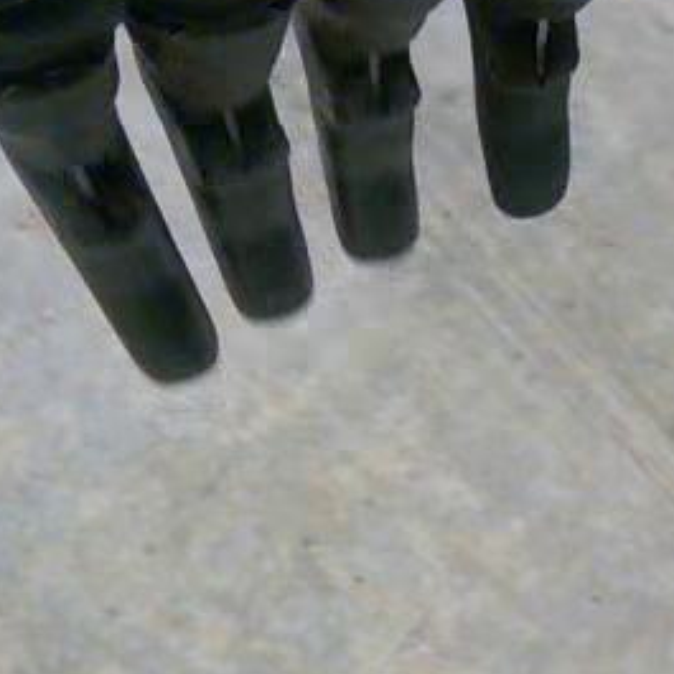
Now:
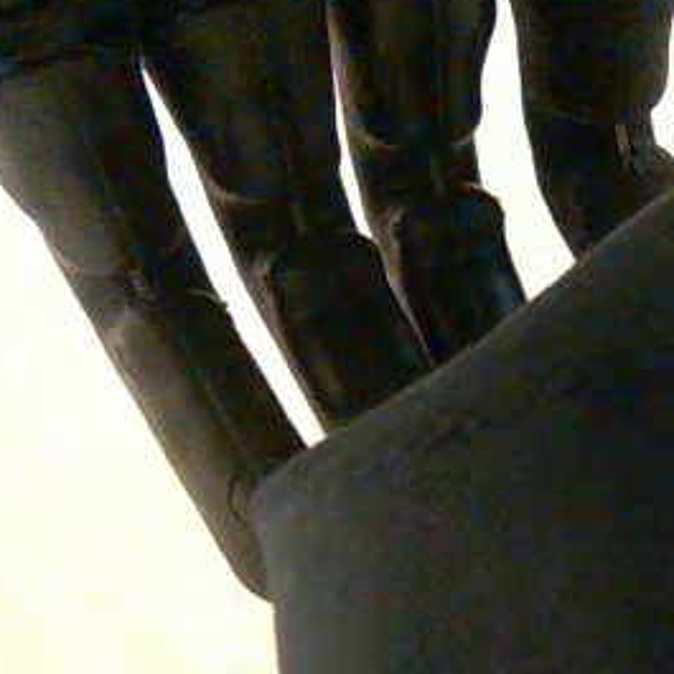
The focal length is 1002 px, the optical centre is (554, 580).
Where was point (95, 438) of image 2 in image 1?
out of view
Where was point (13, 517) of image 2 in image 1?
out of view
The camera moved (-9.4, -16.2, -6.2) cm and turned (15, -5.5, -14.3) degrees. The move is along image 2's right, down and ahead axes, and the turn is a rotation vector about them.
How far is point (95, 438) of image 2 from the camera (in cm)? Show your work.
Match in image 1: out of view, so can't triangulate
Estimated depth: about 56.3 cm
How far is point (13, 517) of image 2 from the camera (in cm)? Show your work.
Match in image 1: out of view, so can't triangulate
Estimated depth: about 54.8 cm
